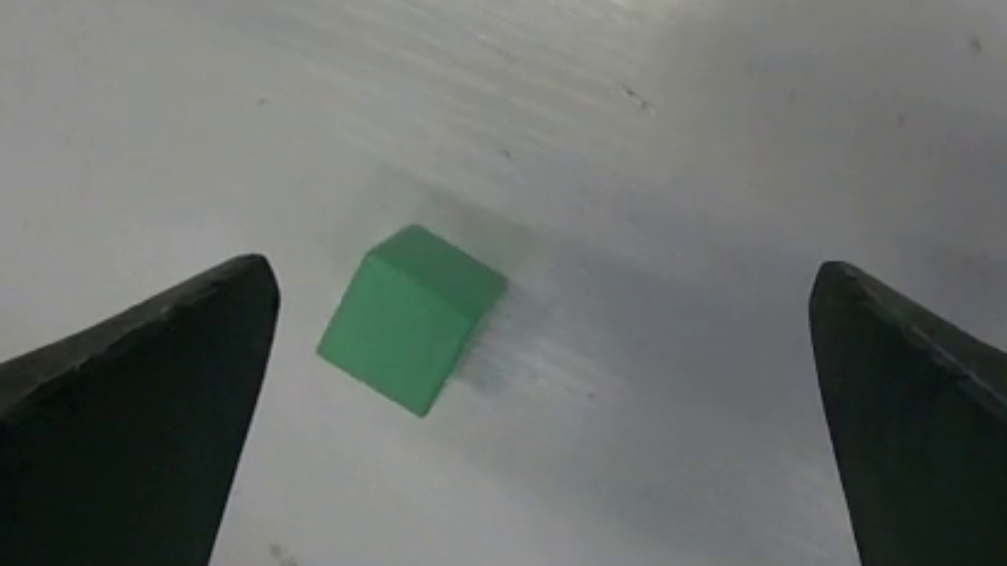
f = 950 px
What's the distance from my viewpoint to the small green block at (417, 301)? 212 millimeters.
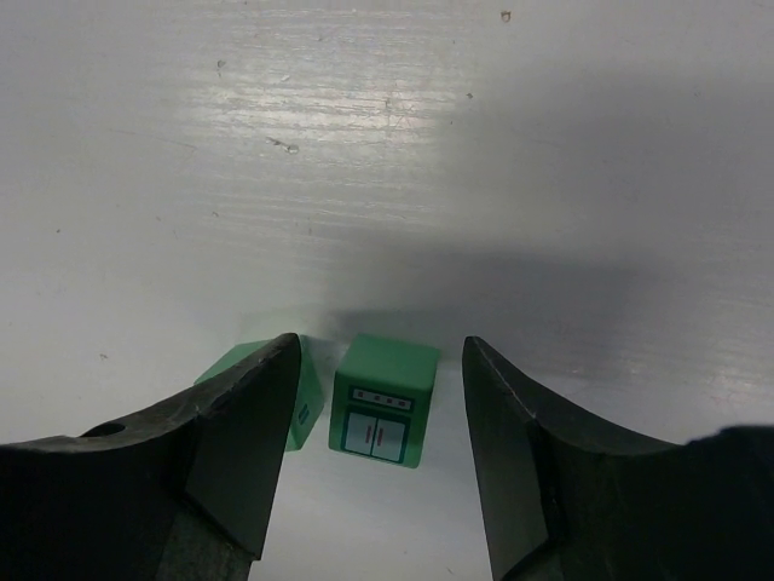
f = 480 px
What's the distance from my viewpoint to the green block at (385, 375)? 142 millimeters.
